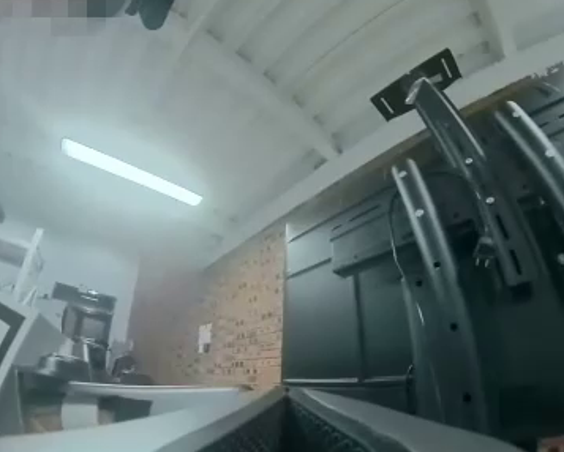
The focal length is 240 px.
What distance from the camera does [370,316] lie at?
497 millimetres

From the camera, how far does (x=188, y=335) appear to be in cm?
262.4

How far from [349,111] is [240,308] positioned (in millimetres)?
1985

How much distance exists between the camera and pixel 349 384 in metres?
0.443

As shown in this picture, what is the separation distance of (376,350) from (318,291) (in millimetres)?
253

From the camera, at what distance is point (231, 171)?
2396 millimetres

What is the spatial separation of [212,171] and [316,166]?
1025mm

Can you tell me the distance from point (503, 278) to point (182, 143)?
2350 millimetres

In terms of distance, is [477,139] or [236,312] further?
[236,312]

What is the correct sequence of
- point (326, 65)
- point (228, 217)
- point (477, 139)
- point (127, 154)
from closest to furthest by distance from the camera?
point (477, 139), point (326, 65), point (127, 154), point (228, 217)

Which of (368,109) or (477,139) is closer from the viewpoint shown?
(477,139)

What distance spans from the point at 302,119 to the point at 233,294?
173.5 cm

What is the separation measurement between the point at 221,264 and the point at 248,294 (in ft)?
2.537

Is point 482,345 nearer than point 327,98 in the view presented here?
Yes

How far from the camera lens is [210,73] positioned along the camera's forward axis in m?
1.642

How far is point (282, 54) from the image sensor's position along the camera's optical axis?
157.0 centimetres

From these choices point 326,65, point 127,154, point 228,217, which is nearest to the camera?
point 326,65

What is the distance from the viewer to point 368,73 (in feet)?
5.373

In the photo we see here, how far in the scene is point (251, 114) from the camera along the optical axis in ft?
6.320

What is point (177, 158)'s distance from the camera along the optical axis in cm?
223.4

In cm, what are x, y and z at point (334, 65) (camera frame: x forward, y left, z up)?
(161.7, -36.0, 117.5)

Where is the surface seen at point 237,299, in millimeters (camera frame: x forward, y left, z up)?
(2245, 441, -710)

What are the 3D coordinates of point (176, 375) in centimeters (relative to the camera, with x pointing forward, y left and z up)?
(244.0, 133.9, -178.2)
